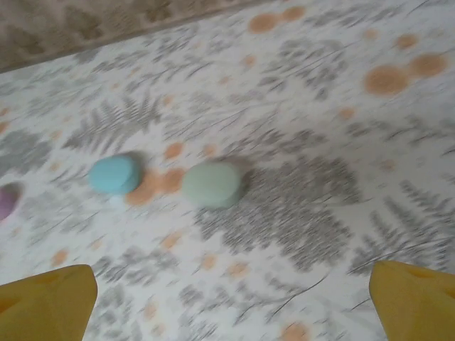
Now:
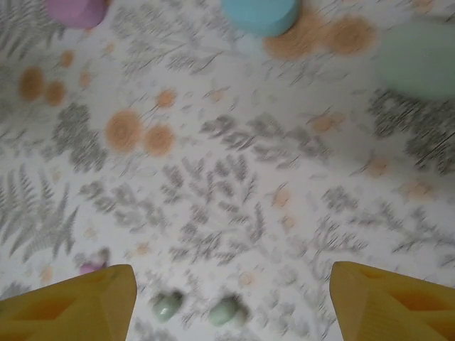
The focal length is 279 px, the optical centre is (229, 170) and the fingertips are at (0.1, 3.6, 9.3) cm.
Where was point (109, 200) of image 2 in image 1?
out of view
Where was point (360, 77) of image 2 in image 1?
[185, 203]
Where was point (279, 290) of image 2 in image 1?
out of view
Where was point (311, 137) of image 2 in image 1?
[164, 253]
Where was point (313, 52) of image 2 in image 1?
[155, 195]
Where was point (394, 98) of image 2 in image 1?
[208, 210]
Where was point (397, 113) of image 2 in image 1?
[211, 220]
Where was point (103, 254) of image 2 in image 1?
out of view
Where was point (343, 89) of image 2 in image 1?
[175, 215]
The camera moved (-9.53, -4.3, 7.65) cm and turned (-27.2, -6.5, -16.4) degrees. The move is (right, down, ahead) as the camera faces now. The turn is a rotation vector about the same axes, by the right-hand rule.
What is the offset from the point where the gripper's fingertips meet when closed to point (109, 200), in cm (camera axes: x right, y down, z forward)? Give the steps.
In image 1: out of view, so can't triangulate
Depth by eye ≈ 26.2 cm
Right of the camera = (x − centre x) × depth / focal length = (109 − 229) × 26.2 / 279 = -11.3 cm
Down from the camera = (y − centre y) × depth / focal length = (200 − 170) × 26.2 / 279 = 2.8 cm
From the fingertips = (right, down, depth) − fingertips = (-11.3, 2.8, 26.2) − (0.1, 3.6, 9.3) = (-11.4, -0.8, 16.9) cm
Between the fingers? no
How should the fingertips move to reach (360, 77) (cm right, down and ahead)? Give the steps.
In image 1: (185, 203)
Lens distortion: small
With the camera's turn undone = (185, 203) rotated by (27.2, 6.5, 16.4) degrees = (227, 58)
Parallax in x = 227 − 360 = -133 px
Pixels from centre = 227 − 229 = -2 px
Depth = (focal length × move right − pixels from centre × move ahead) / parallax = (279 × (-9.53) − (-2) × 7.65) / (-133) = (-2658.87 − (-15.3)) / (-133) = -2643.57 / (-133) = 19.9 cm
Right of the camera = (x − centre x) × depth / focal length = (360 − 229) × 19.9 / 279 = 9.3 cm
Down from the camera = (y − centre y) × depth / focal length = (77 − 170) × 19.9 / 279 = -6.6 cm
From the fingertips = (right, down, depth) − fingertips = (9.3, -6.6, 19.9) − (0.1, 3.6, 9.3) = (9.2, -10.2, 10.6) cm
Between the fingers? no
